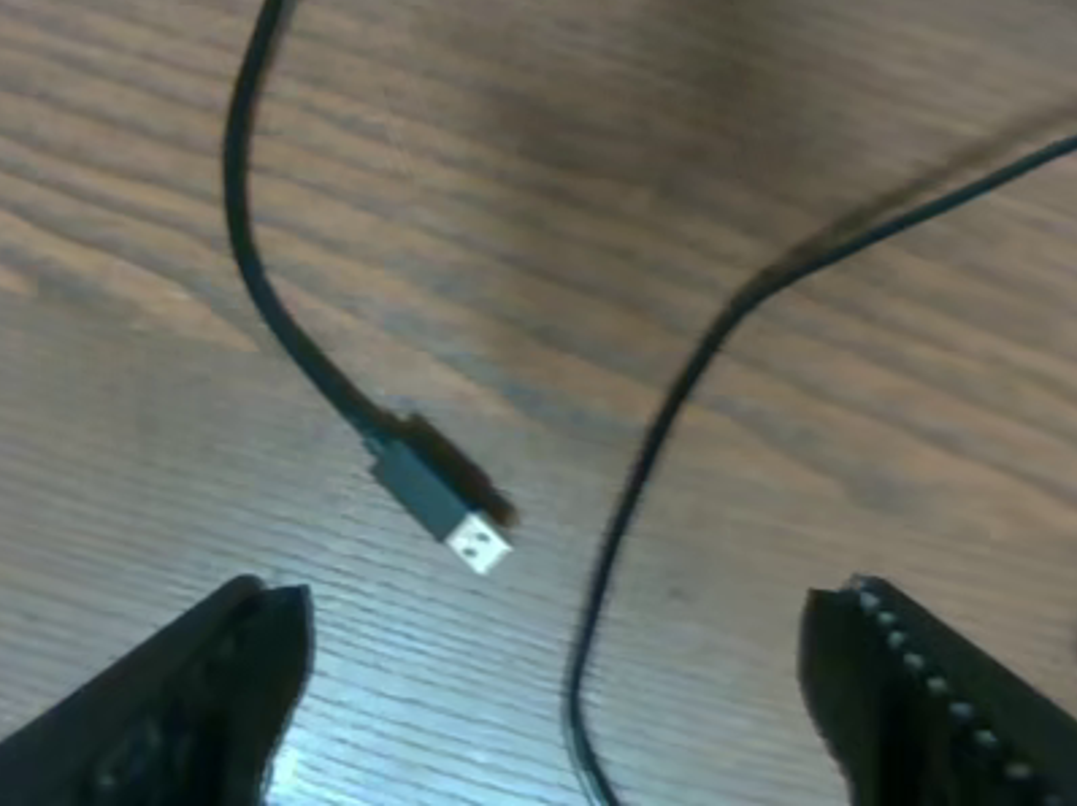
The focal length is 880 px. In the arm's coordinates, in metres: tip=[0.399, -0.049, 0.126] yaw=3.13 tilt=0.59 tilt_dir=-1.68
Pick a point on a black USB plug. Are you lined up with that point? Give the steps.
Black USB plug: pixel (439, 485)
Spot straight below the gripper: (522, 516)
Gap right in the image ~ -0.022 m
Gap up in the image ~ 0.008 m
Image right, in the arm's axes = (cos(yaw), sin(yaw)) = (cos(3.13), sin(3.13)) = (-1.000, 0.012)
Image up, in the arm's axes = (-sin(yaw), cos(yaw)) = (-0.012, -1.000)
Move = gap right * image right + gap up * image up = -0.022 * (-1.000, 0.012) + 0.008 * (-0.012, -1.000) = (0.022, -0.008) m
Goal = tip + move = (0.399, -0.049) + (0.022, -0.008) = (0.421, -0.057) m
Distance to move = sqrt(0.022**2 + (-0.008)**2) = 0.023 m
Lined up (within 0.02 m)? 0.023 >= 0.02, so no
